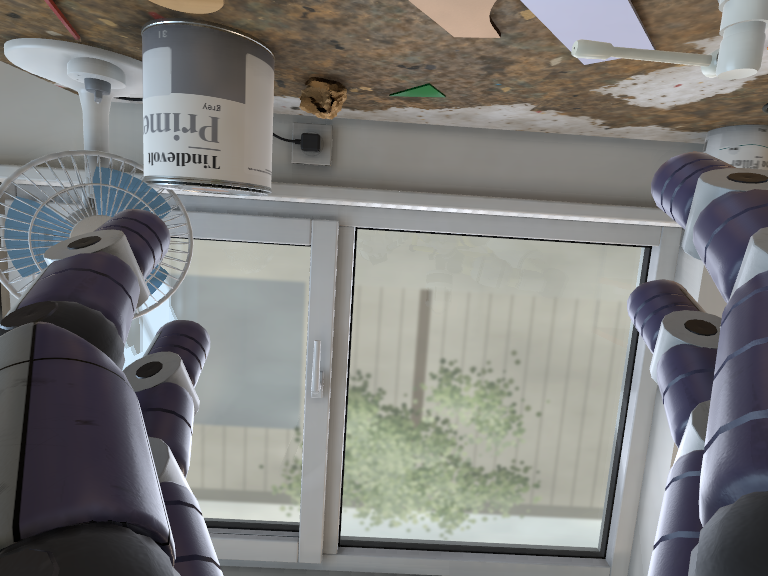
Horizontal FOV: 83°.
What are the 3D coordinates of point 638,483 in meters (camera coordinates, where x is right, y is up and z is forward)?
(0.672, -0.516, 1.143)

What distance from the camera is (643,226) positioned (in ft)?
3.439

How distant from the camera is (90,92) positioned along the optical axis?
2.041ft

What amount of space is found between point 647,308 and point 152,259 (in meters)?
0.213

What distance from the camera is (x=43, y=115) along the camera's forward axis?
0.910 metres

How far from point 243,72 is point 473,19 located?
0.270 metres

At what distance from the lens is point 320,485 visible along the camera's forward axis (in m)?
1.105

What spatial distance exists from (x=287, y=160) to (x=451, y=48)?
0.504m

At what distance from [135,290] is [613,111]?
801 mm

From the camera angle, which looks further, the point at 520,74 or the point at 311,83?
the point at 311,83

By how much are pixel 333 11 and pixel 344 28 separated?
3.8 cm

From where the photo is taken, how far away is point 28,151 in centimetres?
91.9

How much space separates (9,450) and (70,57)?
2.339 feet

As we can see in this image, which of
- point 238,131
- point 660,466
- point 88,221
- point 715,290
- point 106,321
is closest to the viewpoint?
point 106,321

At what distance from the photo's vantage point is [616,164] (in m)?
0.943

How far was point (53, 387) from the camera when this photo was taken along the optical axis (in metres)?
0.081

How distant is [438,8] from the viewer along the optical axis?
41.7cm

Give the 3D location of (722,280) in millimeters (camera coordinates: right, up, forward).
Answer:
(91, 2, 117)

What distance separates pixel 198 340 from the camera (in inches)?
8.33

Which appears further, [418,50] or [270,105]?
[270,105]

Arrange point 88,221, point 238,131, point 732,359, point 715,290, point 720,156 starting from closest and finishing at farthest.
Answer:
point 732,359, point 238,131, point 88,221, point 720,156, point 715,290

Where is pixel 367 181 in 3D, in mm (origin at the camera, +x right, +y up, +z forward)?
(-36, 231, 940)

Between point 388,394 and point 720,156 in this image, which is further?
point 388,394
